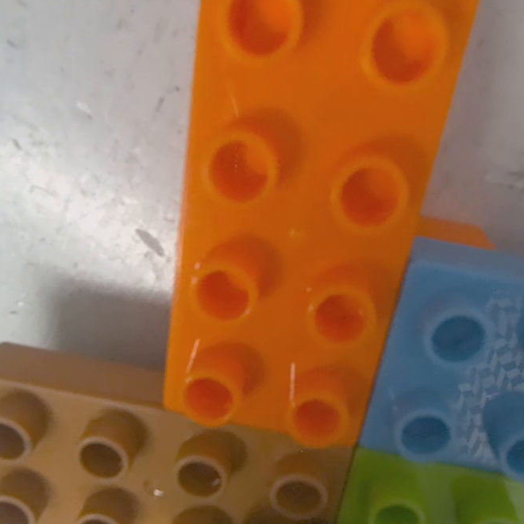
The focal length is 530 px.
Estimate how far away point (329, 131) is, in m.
0.068
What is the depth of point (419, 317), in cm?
7.4
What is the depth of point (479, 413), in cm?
8.0
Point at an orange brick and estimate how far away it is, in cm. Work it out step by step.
Pixel: (331, 40)
Opposite edges: (187, 171), (418, 218)
Span in pixels = √((418 − 187)² + (218 − 171)²) = 236 px
True span ≈ 3.1 cm
Distance = focal length × true span ÷ span in pixels = 530 × 3.1 ÷ 236 = 7.0 cm
